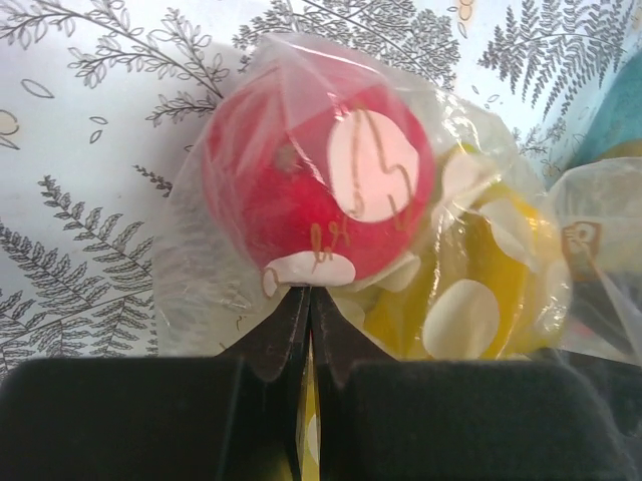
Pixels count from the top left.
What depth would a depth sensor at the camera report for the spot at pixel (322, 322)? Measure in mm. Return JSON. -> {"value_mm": 102}
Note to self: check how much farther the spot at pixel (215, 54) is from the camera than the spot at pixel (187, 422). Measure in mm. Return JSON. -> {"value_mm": 110}
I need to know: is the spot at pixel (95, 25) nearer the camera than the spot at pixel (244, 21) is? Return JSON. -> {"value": true}
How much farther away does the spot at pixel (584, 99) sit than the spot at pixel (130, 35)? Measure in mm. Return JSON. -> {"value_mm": 152}
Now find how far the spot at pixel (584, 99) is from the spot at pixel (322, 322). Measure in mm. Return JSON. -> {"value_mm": 288}
